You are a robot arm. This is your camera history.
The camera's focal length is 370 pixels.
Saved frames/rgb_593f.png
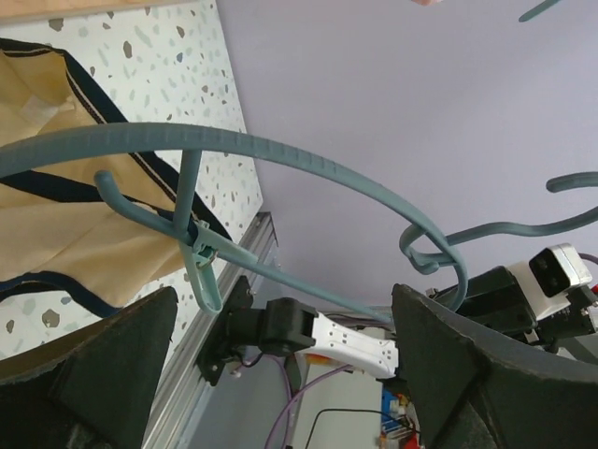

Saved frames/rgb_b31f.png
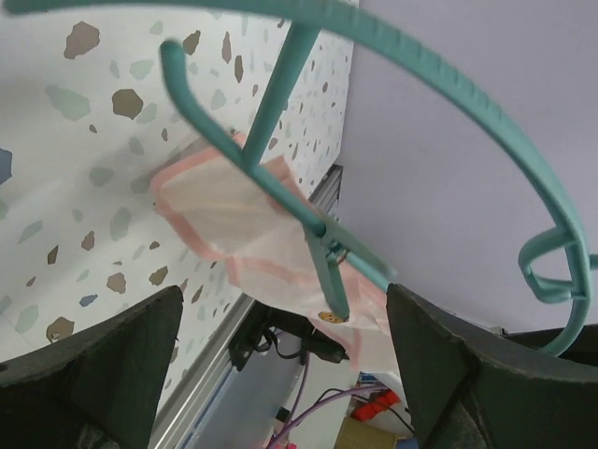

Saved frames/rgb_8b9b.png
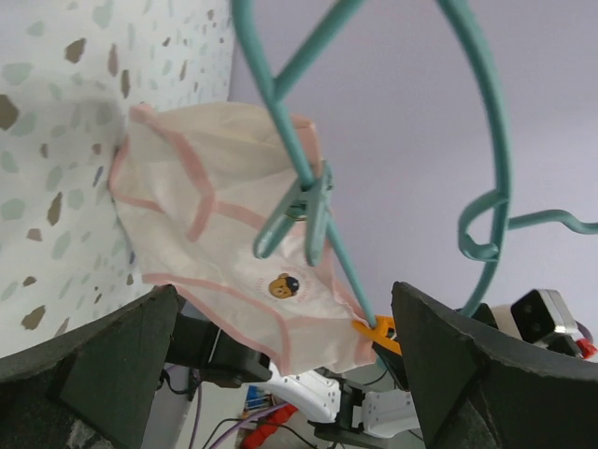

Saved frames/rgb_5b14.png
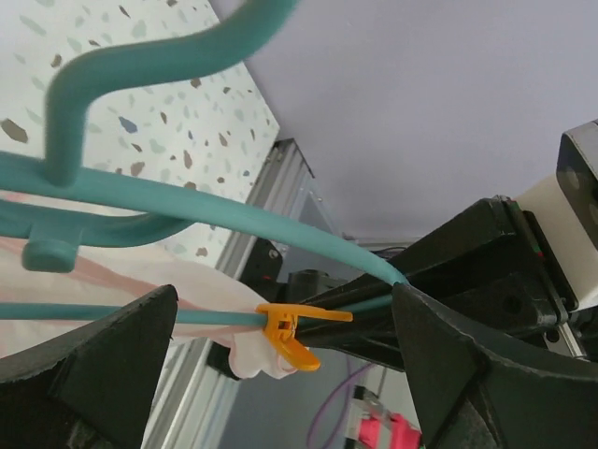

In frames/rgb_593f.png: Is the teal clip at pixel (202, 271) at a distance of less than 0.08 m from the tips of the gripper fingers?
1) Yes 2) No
1

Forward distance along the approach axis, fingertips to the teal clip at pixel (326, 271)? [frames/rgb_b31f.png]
0.010 m

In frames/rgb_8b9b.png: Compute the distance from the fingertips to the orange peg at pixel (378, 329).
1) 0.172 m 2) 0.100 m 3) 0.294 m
1

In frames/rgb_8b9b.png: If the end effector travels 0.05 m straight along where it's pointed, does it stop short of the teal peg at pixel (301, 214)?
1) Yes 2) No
2

